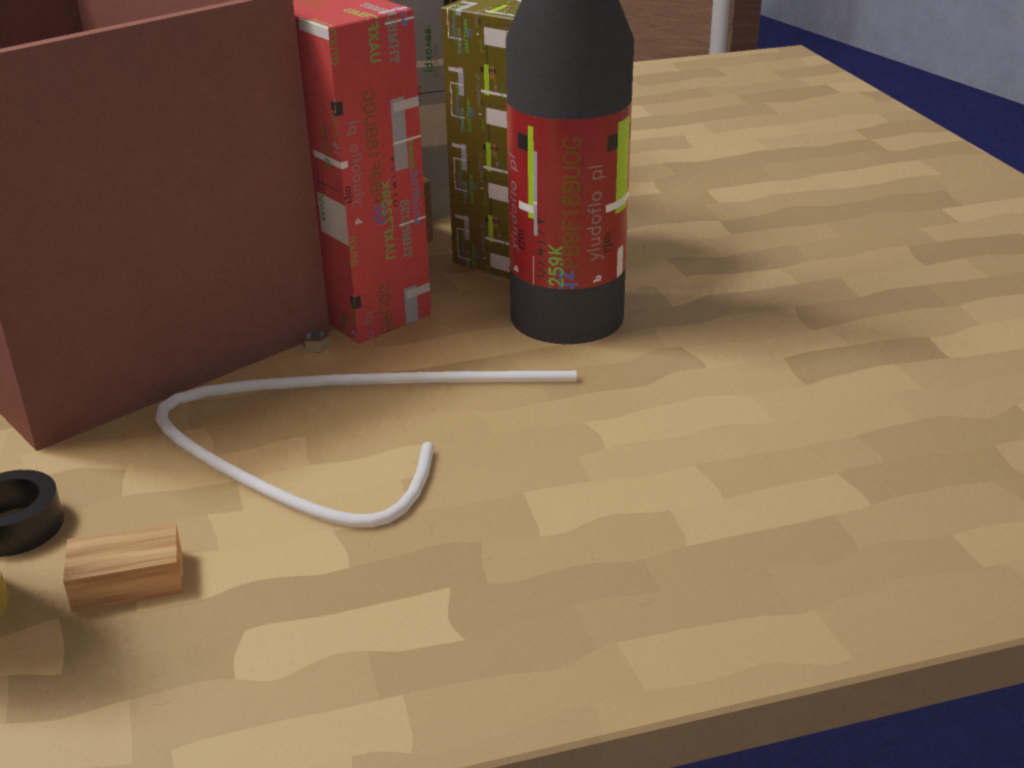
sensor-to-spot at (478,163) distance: 32.1 in
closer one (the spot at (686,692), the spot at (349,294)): the spot at (686,692)
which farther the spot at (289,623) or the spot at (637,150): the spot at (637,150)
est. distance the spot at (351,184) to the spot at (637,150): 16.1 in
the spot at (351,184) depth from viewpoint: 28.2 in
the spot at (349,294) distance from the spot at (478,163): 5.4 in
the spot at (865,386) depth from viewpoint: 28.3 in
